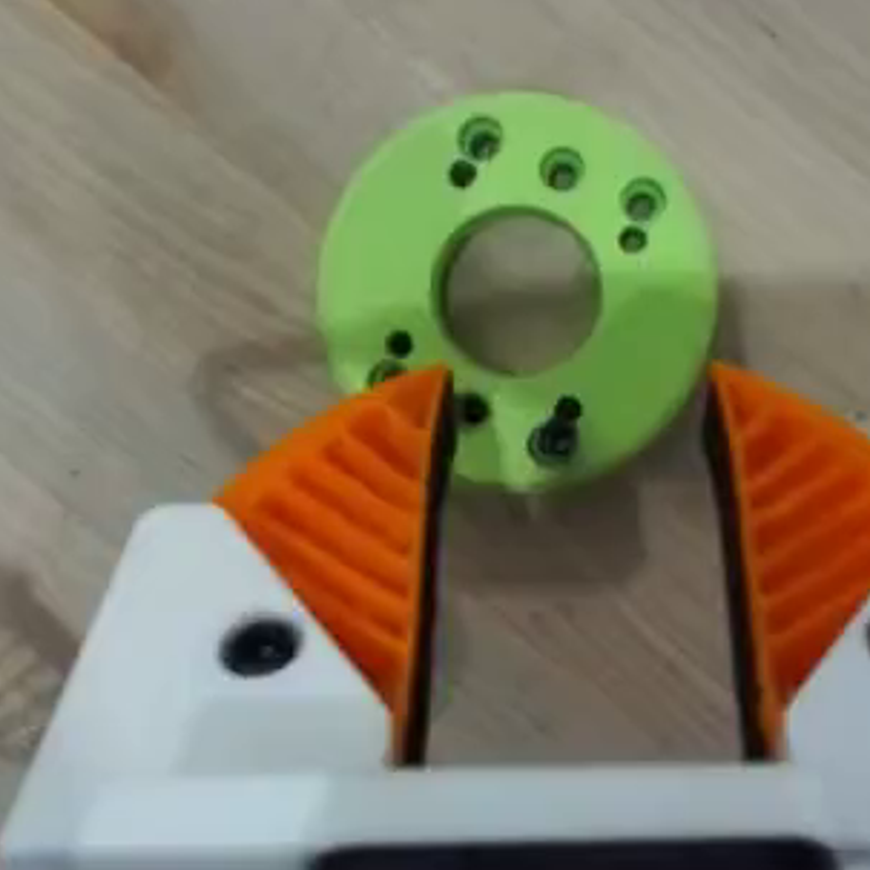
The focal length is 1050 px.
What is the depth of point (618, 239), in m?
0.235
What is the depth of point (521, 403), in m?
0.233
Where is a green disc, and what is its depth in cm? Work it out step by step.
Pixel: (509, 153)
Opposite edges: (365, 166), (681, 405)
Apparent size = √((681 - 365)² + (405 - 166)²) = 396 px
Actual size ≈ 8.8 cm
Distance from the camera = focal length × actual size / apparent size = 1050 × 8.8 / 396 = 23.3 cm
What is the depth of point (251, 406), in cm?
25.2
